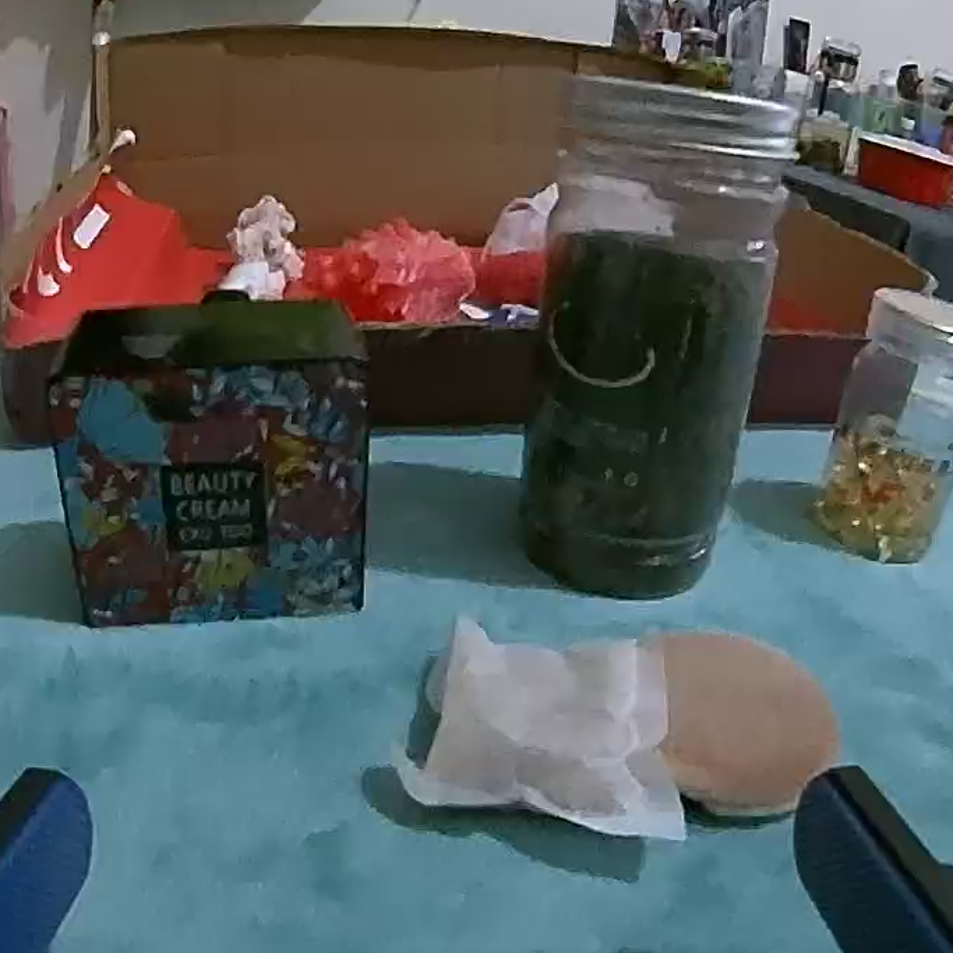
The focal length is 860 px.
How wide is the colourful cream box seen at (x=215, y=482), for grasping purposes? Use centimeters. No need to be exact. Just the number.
7
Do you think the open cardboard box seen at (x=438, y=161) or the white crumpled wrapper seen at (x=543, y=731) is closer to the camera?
white crumpled wrapper
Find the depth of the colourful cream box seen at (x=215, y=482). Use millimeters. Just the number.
177
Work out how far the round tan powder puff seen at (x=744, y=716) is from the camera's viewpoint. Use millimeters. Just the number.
164
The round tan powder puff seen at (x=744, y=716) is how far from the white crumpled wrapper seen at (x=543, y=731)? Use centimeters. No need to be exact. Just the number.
4
